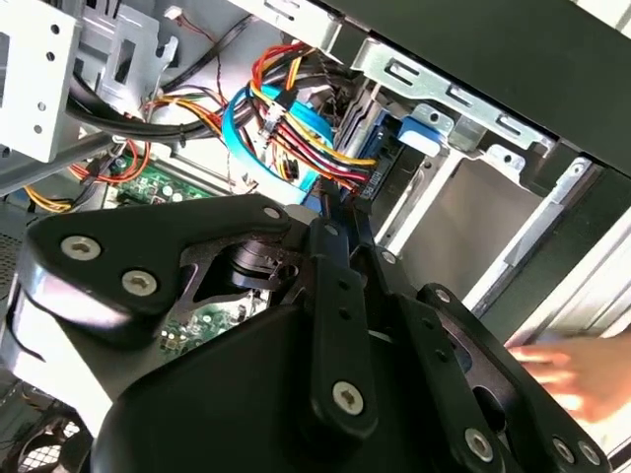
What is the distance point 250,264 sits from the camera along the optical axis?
0.112 meters

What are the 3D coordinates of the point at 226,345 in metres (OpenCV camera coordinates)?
(-0.016, 0.021, 0.073)

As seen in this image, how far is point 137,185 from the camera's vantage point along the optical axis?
1.071ft

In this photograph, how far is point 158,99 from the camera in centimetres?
26.3

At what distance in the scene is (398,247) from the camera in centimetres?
18.6

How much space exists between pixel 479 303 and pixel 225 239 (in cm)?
13.2

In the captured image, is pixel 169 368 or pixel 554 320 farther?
pixel 554 320

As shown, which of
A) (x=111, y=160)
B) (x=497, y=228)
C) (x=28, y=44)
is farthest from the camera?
(x=111, y=160)

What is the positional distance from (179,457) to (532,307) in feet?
0.550

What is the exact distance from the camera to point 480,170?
264 mm

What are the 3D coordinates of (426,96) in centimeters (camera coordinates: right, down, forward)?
(4.1, -5.1, 14.3)

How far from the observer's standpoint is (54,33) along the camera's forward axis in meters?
0.145

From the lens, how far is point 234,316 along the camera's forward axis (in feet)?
1.255

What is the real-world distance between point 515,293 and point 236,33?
9.84 inches

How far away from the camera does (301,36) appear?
137mm

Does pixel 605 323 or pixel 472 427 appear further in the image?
pixel 605 323

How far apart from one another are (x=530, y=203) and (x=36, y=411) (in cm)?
41.9

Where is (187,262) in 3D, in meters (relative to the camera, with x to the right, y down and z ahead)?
(-0.028, 0.006, 0.088)

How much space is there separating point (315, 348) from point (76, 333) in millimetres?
41

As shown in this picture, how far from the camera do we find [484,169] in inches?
10.15

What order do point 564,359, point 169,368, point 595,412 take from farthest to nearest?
point 564,359
point 595,412
point 169,368

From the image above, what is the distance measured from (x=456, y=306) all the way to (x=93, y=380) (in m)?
0.098

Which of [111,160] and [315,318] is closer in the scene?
[315,318]
